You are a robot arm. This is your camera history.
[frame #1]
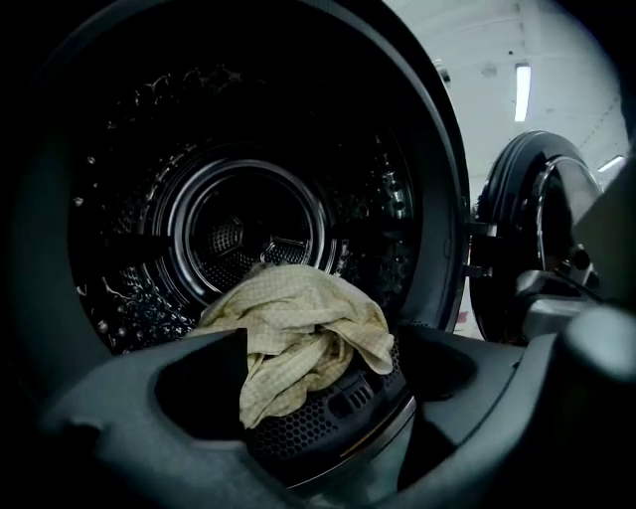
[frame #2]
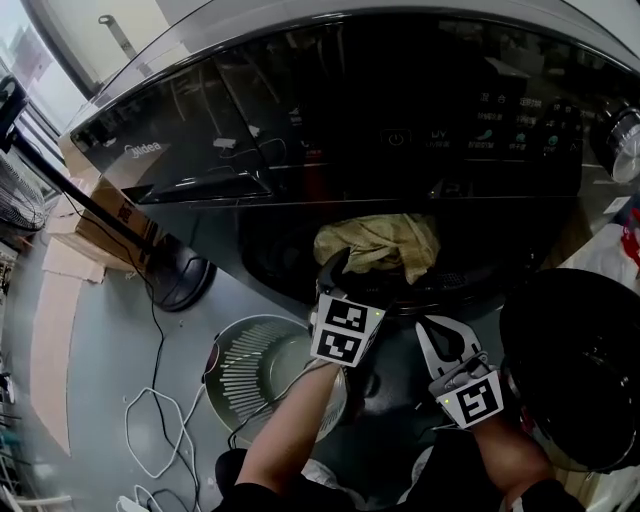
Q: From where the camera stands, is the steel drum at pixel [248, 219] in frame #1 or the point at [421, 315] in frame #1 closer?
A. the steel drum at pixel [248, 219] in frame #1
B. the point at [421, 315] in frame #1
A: B. the point at [421, 315] in frame #1
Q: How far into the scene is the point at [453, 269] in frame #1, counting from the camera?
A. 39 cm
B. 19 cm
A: B. 19 cm
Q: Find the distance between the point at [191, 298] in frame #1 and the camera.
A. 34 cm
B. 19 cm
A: A. 34 cm
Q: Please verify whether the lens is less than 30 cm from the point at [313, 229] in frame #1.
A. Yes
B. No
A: B. No
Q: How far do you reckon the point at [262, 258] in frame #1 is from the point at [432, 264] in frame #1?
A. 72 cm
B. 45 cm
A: B. 45 cm
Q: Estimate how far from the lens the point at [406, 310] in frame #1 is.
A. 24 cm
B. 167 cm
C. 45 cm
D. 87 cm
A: A. 24 cm
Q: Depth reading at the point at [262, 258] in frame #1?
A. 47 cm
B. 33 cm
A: A. 47 cm
